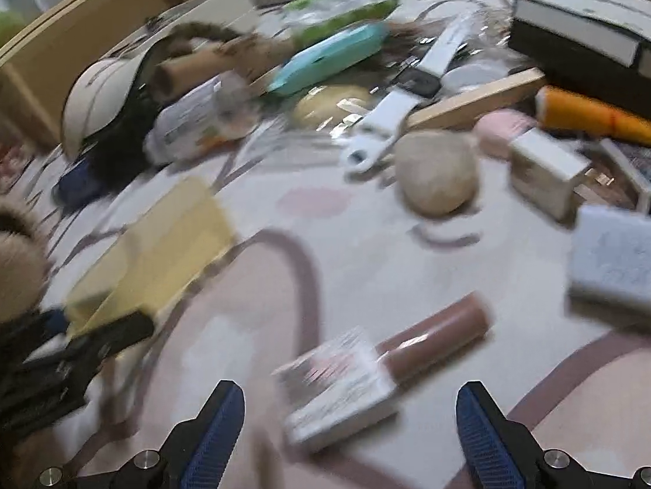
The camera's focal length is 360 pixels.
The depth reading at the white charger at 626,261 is one hundred six millimetres.
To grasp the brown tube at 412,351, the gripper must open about sixteen millimetres.
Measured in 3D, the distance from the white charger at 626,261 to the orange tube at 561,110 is ninety-eight millimetres.
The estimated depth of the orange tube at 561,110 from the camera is one hundred fifty-two millimetres.
